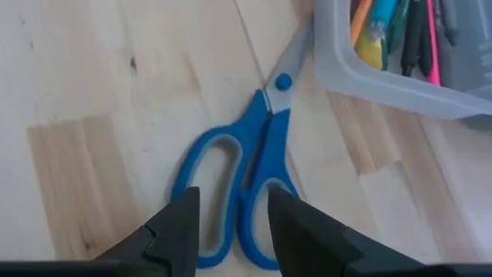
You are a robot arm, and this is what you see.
> Quick one: tapping the pink marker at <434, 71> to move it nearer the scissors at <259, 127>. left or right side, as seen in the image?
a: right
b: left
a
> Suppose the pink marker at <434, 71> and the scissors at <259, 127> swapped spots. In the image, which side of the scissors at <259, 127> would the pink marker at <434, 71> then be on: left or right?
a: left
b: right
a
